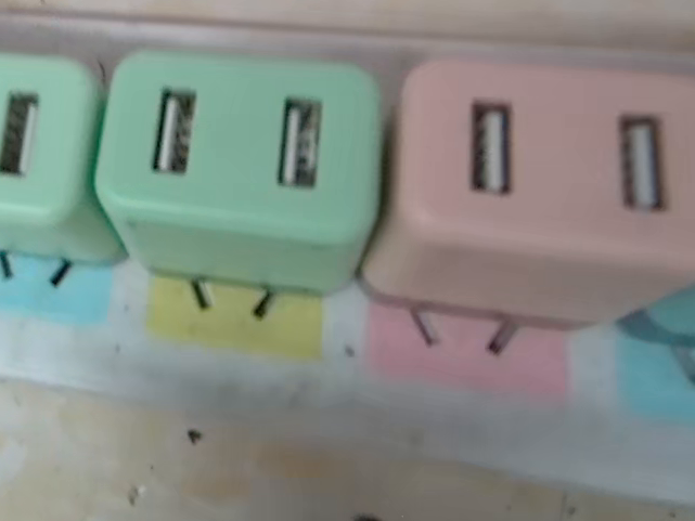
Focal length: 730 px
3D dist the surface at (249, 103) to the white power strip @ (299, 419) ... 6.1 centimetres
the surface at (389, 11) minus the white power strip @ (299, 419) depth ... 5.1 centimetres
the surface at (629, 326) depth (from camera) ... 13.9 centimetres
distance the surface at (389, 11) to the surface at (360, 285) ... 8.2 centimetres
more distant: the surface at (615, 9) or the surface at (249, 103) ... the surface at (615, 9)
